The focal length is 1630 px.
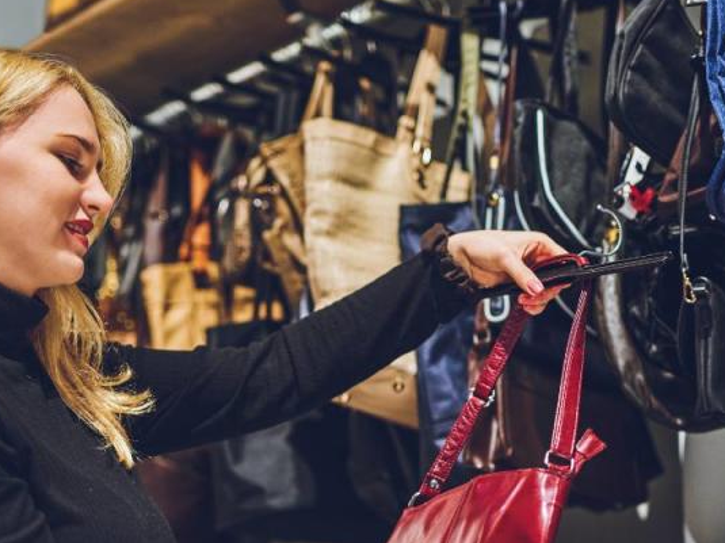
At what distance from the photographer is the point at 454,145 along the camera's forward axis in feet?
8.06

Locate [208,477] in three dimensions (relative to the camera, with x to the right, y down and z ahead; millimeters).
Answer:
(-267, 356, 2819)

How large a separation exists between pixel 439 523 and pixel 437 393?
684mm

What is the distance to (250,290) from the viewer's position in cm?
272

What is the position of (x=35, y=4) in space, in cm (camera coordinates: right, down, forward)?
(-72, -59, 366)

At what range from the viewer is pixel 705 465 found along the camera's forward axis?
2.13m

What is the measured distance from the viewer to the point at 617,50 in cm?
180

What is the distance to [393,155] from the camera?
2.49m

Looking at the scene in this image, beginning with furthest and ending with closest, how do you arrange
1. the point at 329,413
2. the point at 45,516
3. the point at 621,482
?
the point at 329,413 → the point at 621,482 → the point at 45,516

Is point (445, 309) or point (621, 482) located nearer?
point (445, 309)

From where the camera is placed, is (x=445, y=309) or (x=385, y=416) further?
(x=385, y=416)

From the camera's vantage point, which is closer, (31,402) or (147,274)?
(31,402)

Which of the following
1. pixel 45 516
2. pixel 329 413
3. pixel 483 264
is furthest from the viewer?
pixel 329 413

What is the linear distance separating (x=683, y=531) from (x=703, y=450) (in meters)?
0.31

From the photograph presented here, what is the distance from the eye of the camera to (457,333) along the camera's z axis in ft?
7.40

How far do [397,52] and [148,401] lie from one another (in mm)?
1461

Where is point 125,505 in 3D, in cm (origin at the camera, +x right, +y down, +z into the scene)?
(-22, 22, 152)

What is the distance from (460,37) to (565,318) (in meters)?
0.58

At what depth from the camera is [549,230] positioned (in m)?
2.06

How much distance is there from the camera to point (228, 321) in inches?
106

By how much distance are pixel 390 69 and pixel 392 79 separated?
0.11ft

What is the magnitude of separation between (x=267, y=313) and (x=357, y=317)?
85 centimetres

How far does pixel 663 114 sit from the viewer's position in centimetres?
178
